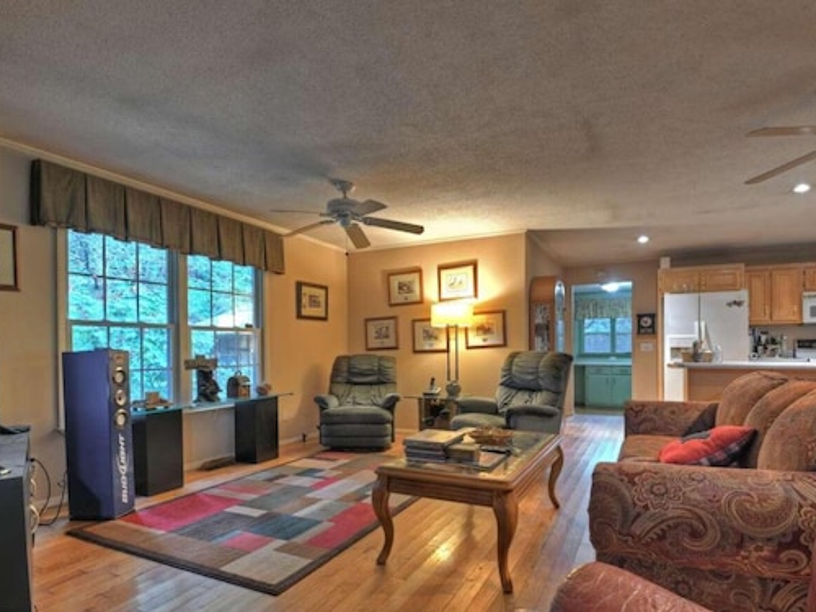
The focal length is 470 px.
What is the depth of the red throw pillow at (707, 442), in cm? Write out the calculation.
Edge pixels: (662, 447), (749, 446)
Actual size ≈ 35.1 cm
Size in the image = √((749 - 662)² + (447 - 446)²) = 87 px
Distance from the camera = focal length · actual size / size in the image = 470 · 35.1 / 87 = 189.6 cm
